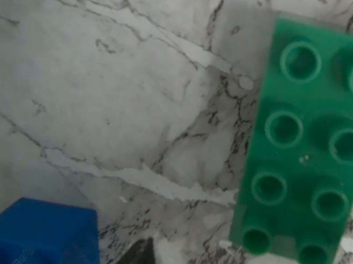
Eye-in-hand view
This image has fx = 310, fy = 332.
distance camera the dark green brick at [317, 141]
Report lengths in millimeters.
72 mm.
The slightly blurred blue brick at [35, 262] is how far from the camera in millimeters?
118 mm.
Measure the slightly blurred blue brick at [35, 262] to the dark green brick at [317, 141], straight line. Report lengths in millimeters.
95 mm.
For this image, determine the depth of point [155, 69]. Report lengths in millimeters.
98 mm.
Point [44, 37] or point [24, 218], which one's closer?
Point [44, 37].
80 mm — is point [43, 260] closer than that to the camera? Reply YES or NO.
NO.
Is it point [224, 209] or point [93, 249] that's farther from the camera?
Point [93, 249].
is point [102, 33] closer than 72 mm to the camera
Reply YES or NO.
NO.
